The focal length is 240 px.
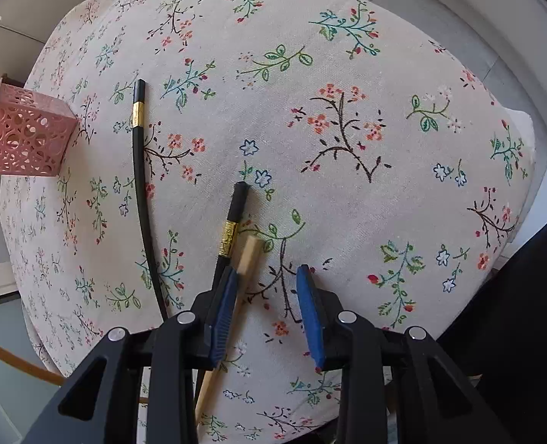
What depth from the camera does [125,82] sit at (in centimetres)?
14.0

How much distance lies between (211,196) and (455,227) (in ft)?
0.466

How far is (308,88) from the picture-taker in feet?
0.376

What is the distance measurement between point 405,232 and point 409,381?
0.080 metres

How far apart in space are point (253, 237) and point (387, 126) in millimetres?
95

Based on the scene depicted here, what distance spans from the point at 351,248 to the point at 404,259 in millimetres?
31

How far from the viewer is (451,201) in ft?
0.341

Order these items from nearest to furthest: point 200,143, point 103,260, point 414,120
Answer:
point 414,120 < point 200,143 < point 103,260

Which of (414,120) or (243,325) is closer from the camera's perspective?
(414,120)

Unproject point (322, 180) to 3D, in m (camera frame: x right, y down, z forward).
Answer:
(0.025, -0.021, 0.118)

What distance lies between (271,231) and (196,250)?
0.048m

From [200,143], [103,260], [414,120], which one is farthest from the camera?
[103,260]

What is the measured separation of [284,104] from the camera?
0.118m

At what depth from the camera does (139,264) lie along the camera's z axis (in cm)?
14.7

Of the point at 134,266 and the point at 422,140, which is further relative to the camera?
the point at 134,266

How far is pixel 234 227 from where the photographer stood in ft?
0.411

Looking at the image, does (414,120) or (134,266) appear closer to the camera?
(414,120)

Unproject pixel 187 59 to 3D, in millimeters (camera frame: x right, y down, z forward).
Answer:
(-59, -113, 127)

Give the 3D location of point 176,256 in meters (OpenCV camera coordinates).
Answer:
(-0.061, 0.022, 0.139)

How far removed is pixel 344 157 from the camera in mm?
115

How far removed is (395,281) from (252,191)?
94 mm

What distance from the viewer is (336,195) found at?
11.7cm

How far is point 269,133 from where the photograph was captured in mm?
121
